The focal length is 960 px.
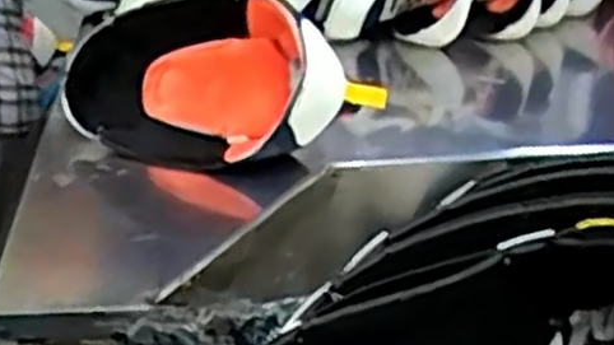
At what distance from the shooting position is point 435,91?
1103 millimetres

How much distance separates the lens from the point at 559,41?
1.15m

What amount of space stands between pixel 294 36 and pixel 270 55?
0.137ft

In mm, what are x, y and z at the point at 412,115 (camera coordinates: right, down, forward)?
(122, -66, 1144)

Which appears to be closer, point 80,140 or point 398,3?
point 80,140

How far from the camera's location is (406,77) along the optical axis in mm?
1093

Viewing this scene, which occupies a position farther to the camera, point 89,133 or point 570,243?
point 89,133

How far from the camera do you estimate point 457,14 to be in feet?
3.37

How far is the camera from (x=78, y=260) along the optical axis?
86.6 cm

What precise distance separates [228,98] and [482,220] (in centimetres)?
41.5

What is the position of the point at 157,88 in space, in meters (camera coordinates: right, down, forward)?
(-0.128, -0.071, 0.817)

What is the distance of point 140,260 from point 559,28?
1.853ft

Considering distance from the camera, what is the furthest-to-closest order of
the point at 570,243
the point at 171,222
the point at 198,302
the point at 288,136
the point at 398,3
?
the point at 398,3
the point at 171,222
the point at 288,136
the point at 198,302
the point at 570,243

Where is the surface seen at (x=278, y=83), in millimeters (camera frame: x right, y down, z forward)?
(-25, -74, 806)

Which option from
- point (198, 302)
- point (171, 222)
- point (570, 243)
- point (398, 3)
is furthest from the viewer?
point (398, 3)

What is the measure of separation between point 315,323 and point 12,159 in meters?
0.81

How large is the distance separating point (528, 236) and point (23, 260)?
0.61 m

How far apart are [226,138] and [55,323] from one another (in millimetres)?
248

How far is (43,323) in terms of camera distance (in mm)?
575

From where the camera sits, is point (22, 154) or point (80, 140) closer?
point (80, 140)

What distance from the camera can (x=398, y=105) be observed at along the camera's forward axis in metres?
1.15

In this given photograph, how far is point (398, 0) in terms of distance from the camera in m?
1.05

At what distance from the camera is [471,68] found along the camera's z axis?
1.10 meters
